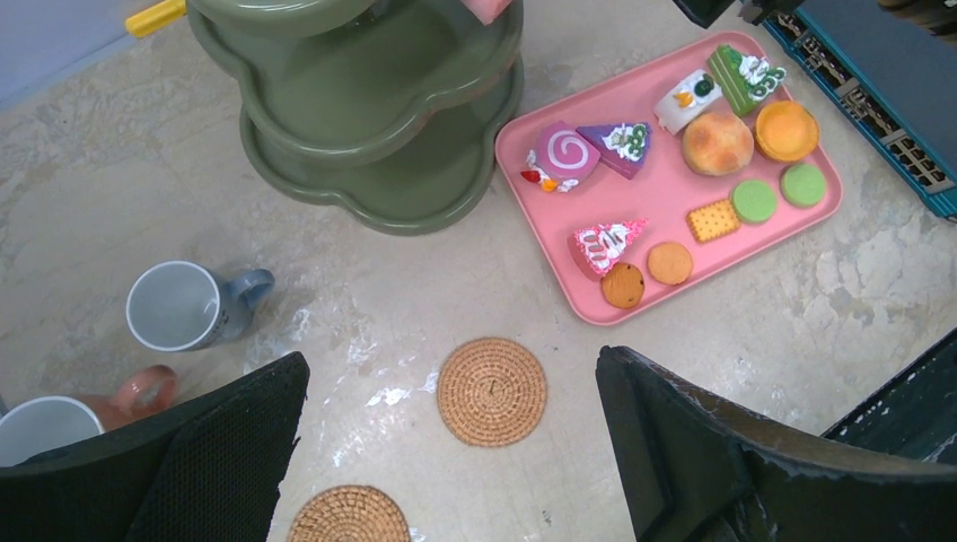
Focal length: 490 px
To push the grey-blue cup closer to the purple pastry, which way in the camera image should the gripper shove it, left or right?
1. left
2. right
2
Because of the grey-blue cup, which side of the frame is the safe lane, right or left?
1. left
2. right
2
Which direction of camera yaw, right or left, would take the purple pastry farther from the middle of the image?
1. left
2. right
1
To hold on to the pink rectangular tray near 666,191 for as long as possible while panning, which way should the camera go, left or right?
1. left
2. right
2
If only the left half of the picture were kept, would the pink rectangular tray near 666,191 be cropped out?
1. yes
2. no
1
